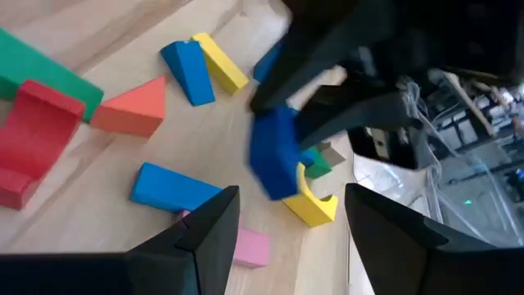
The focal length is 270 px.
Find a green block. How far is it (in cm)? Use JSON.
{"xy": [26, 65], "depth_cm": 16.1}
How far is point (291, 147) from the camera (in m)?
0.129
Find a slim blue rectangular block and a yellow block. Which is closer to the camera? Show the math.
Slim blue rectangular block: at (182, 53), depth ≈ 24.5 cm
Yellow block: at (223, 68), depth ≈ 28.1 cm
Compare the depths: 24.5 < 28.1
Closer: slim blue rectangular block
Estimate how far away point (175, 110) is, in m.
0.238
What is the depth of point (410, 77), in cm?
15.8
